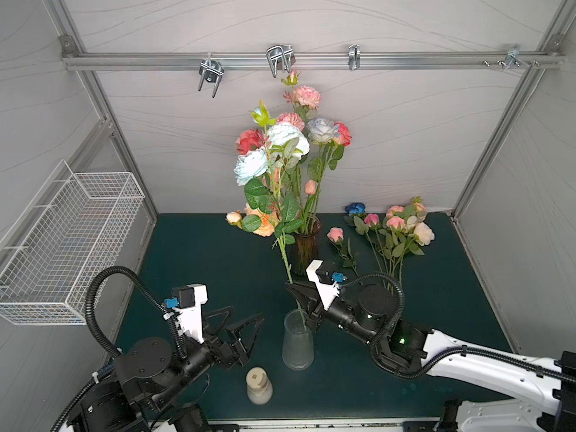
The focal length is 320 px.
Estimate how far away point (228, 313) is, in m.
0.62
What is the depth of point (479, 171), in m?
1.11
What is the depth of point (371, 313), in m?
0.51
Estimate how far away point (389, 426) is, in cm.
78.5
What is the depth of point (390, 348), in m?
0.55
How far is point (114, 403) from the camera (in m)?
0.45
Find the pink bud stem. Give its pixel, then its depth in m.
(309, 186), 0.902 m
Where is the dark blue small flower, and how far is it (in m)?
(354, 207), 1.202 m
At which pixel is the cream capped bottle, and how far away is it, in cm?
(260, 388), 73.6 cm
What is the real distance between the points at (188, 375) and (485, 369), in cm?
44.8
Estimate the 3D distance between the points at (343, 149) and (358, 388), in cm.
66.2
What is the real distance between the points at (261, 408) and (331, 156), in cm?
69.7
